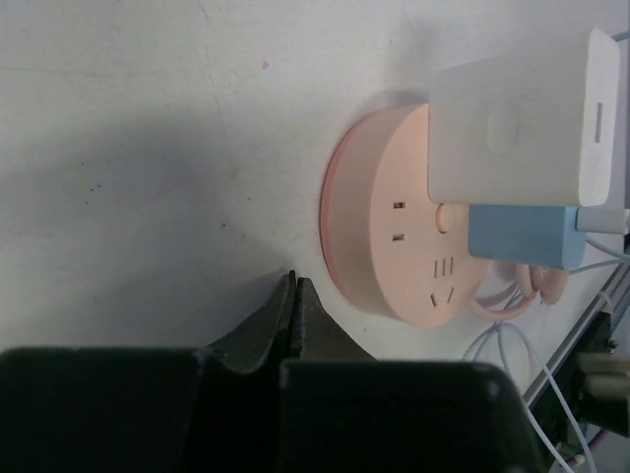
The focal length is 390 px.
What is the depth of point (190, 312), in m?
0.131
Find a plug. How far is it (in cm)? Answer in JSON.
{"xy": [522, 235], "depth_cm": 16.8}
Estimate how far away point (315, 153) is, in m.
0.158
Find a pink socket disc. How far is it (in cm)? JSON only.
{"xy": [389, 266], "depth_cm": 15.1}
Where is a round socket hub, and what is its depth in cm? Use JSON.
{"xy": [394, 246], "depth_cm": 15.2}
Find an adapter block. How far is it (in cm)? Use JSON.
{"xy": [522, 118], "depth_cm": 12.8}
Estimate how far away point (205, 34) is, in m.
0.125
